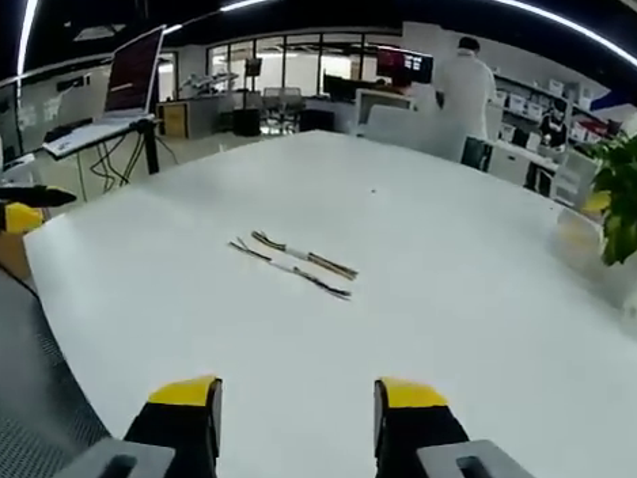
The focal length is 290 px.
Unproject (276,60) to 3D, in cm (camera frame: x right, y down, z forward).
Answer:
(-83.2, -397.1, 540.7)

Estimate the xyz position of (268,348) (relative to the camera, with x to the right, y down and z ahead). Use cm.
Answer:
(-4.4, 9.7, 23.9)

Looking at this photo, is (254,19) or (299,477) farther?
(254,19)

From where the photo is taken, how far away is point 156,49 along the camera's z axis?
49.1 cm

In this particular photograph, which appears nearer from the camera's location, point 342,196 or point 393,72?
point 342,196

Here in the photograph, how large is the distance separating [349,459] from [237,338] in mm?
146

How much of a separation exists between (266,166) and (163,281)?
0.46 metres

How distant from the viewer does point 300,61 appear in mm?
5351

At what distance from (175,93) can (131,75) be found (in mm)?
6015

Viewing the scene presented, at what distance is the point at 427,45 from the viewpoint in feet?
14.48

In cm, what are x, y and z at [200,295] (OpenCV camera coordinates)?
(-12.8, 6.1, 28.8)

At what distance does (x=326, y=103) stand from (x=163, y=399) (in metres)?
5.09

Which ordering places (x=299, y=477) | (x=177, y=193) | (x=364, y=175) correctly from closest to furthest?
(x=299, y=477) → (x=177, y=193) → (x=364, y=175)

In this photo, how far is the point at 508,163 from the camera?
2.28m

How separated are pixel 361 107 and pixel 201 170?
1705 mm

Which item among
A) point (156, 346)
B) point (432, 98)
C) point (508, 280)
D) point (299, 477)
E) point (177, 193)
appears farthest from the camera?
point (432, 98)

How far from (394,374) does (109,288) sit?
329 millimetres

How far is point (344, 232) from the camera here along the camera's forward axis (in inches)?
16.99

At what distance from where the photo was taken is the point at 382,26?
15.282 ft

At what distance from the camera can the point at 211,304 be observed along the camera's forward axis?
0.911 ft

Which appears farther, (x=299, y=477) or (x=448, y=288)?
(x=448, y=288)

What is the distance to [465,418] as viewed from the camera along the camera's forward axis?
182mm

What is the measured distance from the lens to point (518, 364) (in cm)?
22.9
